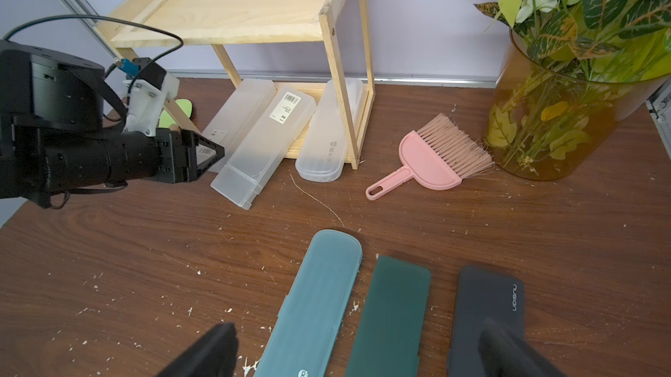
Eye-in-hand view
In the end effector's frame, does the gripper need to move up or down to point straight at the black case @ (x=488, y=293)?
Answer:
down
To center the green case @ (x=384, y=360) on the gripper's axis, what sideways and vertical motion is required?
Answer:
right: 38 millimetres, down: 196 millimetres
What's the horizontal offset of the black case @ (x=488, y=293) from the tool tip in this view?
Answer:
right: 160 millimetres
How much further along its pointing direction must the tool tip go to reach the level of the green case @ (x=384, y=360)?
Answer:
117 millimetres
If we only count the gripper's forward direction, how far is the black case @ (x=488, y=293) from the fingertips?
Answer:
161 millimetres
